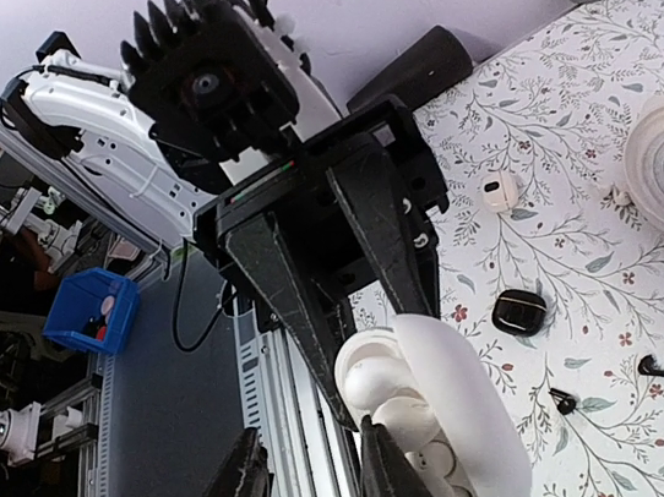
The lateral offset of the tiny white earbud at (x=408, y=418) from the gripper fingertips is 24 millimetres right.
